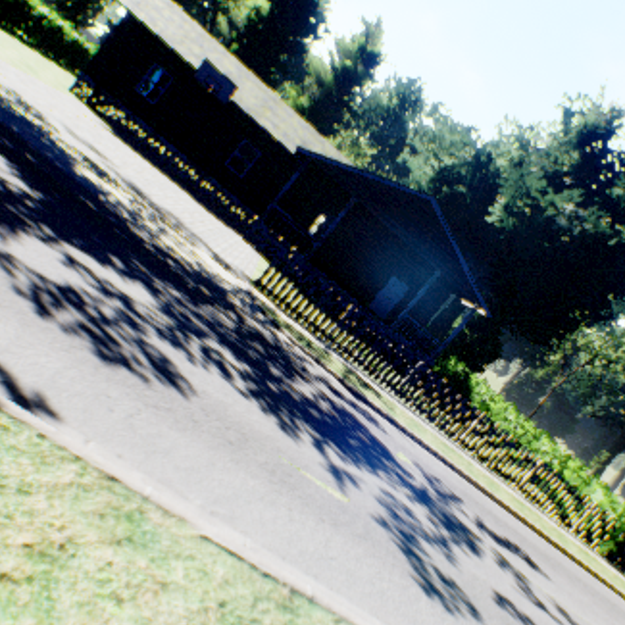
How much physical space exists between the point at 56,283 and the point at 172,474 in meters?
2.98

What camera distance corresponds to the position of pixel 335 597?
480cm

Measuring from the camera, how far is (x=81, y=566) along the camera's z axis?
10.4 ft

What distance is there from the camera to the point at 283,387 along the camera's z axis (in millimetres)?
9548

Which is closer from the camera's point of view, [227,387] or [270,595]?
[270,595]

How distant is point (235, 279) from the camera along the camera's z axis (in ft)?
51.5

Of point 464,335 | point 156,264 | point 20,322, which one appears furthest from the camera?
point 464,335

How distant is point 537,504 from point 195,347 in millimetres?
15077

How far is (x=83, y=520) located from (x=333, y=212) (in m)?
29.5

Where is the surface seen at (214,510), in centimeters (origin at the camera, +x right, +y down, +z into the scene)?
(-73, 154, 480)

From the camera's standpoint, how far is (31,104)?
17.9m

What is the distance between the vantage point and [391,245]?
3264 centimetres

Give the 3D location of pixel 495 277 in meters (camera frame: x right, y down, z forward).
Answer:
(13.37, -2.46, 43.54)

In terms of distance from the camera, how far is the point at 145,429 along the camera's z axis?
527 cm

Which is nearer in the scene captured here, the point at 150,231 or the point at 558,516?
the point at 150,231

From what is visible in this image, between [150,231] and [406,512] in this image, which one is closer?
[406,512]

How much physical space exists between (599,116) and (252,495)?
4847 cm

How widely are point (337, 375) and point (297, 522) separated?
782 cm

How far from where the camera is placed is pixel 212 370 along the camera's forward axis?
790 cm

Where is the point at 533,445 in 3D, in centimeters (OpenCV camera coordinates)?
(949, 570, 2488)

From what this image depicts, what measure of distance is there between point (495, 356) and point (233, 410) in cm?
5096

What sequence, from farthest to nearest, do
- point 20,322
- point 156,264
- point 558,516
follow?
point 558,516 → point 156,264 → point 20,322

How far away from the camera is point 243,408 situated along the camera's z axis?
291 inches
